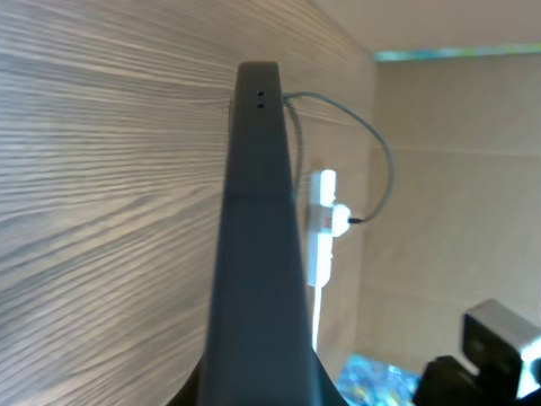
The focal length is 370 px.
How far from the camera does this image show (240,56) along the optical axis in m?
0.404

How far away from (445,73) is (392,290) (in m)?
0.556

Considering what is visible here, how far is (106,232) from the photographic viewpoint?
27.6 centimetres

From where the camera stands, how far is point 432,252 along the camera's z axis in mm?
922

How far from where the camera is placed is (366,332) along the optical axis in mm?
82

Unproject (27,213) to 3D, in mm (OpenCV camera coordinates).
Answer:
(-151, 7, 224)

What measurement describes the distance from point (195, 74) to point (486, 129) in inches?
29.43

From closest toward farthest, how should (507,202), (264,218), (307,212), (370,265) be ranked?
(264,218) < (307,212) < (507,202) < (370,265)

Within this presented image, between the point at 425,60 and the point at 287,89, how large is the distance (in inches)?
20.96

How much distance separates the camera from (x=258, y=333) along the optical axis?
68mm

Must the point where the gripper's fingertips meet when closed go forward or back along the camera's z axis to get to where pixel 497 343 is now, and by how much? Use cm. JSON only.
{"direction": "forward", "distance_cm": 11.7}

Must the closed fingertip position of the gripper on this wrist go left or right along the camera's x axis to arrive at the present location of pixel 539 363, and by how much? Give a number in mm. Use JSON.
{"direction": "right", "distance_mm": 150}

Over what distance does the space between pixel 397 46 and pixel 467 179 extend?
349 millimetres

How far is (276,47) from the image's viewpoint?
18.60 inches

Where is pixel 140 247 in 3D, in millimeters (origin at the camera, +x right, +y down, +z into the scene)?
(-110, 38, 308)

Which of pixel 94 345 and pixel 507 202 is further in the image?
pixel 507 202

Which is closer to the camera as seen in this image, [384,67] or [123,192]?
[123,192]

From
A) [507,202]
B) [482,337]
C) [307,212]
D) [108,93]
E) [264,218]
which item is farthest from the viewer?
[507,202]

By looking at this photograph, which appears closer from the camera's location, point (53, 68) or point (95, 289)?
point (53, 68)

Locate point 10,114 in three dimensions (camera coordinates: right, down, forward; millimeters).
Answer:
(-152, -52, 210)

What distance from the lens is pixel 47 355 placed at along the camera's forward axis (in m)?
0.244

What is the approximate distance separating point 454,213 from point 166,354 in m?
0.929

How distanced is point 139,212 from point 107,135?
2.67 inches

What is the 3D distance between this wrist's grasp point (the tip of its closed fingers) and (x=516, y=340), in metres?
0.184

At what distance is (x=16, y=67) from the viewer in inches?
8.27

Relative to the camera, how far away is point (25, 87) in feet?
0.706

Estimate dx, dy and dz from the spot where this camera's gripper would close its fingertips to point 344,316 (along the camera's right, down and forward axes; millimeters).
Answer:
(185, 248, 816)
